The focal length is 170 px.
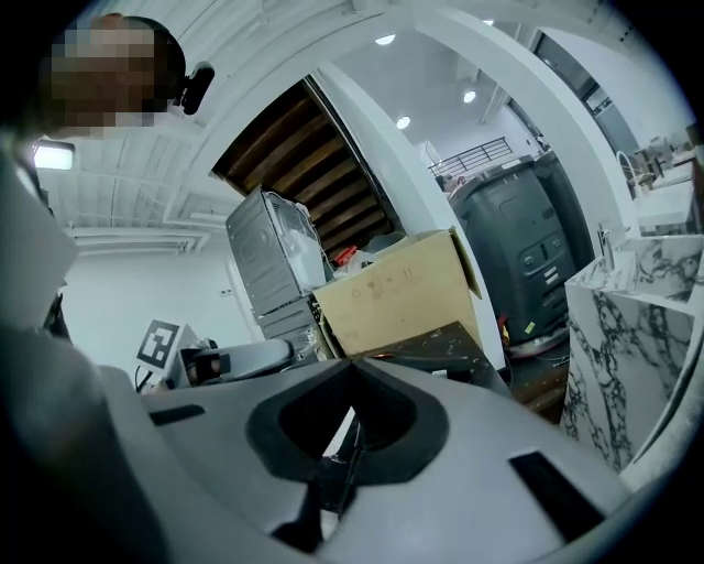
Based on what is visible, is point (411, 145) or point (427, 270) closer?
point (427, 270)

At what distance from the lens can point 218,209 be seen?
1852mm

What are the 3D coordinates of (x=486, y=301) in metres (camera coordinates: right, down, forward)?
(0.586, 0.105, 0.615)

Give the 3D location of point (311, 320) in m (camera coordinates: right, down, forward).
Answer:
(-0.252, 0.257, 0.973)

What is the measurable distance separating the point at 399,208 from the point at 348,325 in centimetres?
162.6

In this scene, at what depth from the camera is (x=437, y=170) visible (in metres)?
5.589

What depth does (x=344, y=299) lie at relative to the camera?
0.582 m

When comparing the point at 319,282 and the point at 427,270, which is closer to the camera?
the point at 427,270

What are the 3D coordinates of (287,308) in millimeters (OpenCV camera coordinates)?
(-426, 203, 1025)

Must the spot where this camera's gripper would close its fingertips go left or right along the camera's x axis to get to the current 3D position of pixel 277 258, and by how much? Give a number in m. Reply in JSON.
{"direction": "left", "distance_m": 0.478}

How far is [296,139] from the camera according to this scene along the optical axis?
1.324 m

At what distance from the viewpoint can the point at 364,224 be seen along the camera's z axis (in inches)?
94.71

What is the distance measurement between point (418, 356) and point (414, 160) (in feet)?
2.634

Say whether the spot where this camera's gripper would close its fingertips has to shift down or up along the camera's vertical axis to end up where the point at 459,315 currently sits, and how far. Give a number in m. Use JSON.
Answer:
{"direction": "down", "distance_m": 0.074}

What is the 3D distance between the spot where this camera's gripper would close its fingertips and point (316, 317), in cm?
92.3

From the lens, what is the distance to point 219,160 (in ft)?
4.232

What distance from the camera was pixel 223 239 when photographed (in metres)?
2.581

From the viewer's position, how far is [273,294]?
3.443 feet

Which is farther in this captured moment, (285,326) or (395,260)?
(285,326)

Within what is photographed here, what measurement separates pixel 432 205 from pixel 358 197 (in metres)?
1.634

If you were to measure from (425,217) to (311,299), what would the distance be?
2.617 feet

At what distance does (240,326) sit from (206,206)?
6.129 ft

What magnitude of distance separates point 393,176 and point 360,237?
5.236 ft

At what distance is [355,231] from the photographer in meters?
2.469

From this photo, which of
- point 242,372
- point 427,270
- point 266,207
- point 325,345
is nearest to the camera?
point 242,372

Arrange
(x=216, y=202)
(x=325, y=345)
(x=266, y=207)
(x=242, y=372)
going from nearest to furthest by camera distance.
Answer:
1. (x=242, y=372)
2. (x=325, y=345)
3. (x=266, y=207)
4. (x=216, y=202)

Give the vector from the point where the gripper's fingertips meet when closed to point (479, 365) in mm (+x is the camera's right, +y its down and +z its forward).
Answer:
(260, 124, 160)
